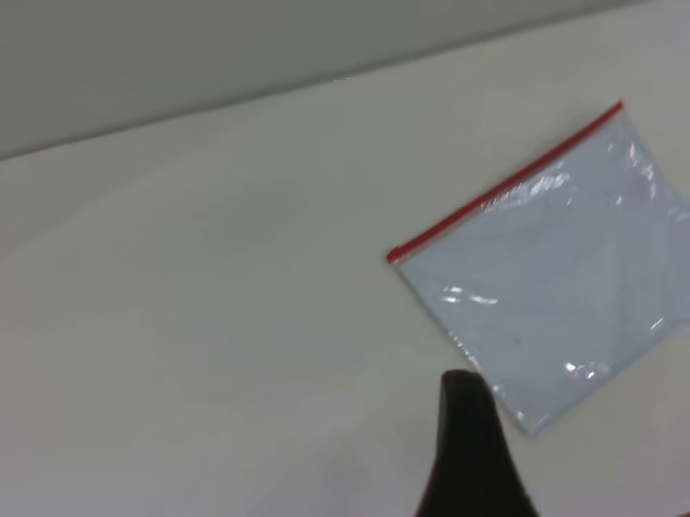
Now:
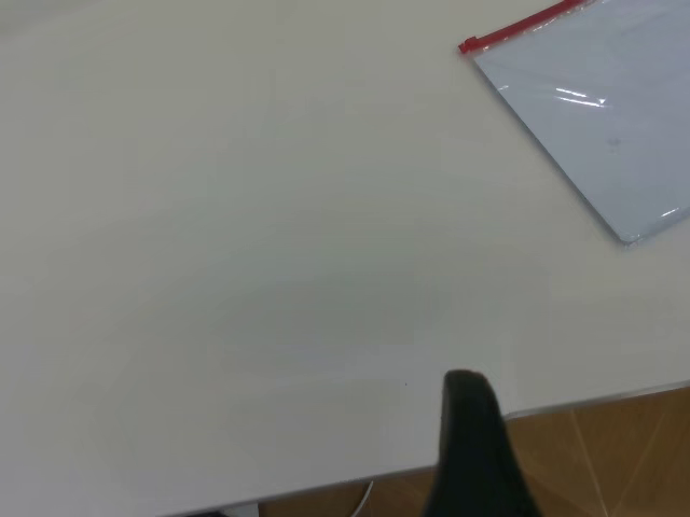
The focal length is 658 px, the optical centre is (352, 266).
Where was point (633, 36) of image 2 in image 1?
[524, 236]
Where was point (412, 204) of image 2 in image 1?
[360, 409]
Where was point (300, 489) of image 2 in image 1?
out of view
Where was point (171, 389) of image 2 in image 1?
out of view
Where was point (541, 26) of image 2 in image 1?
[451, 232]
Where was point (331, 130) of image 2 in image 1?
[287, 345]
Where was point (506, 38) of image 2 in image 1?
[423, 245]
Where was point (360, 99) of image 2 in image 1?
[309, 312]
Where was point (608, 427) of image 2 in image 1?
hidden
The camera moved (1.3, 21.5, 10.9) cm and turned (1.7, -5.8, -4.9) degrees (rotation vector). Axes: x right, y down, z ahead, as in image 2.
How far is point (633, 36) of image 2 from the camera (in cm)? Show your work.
In image 1: (524, 236)
Lens distortion: small
Without the rotation = (524, 236) rotated by (-1.7, 5.8, 4.9) degrees = (598, 273)
Disparity in y = 273 - 36 = 237 px
Pixels from centre = 273 - 266 = 7 px
Depth = (focal length × move down - pixels from centre × move ahead) / disparity = (658 × 21.5 - 7 × 10.9) / 237 = (14147 - 76.3) / 237 = 14070.7 / 237 = 59.4 cm
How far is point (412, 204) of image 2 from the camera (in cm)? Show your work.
In image 1: (360, 409)
Lens distortion: small
Without the rotation = (360, 409) rotated by (-1.7, 5.8, 4.9) degrees = (414, 433)
Disparity in y = 433 - 204 = 229 px
Pixels from centre = 433 - 266 = 167 px
Depth = (focal length × move down - pixels from centre × move ahead) / disparity = (658 × 21.5 - 167 × 10.9) / 229 = (14147 - 1820.3) / 229 = 12326.7 / 229 = 53.8 cm
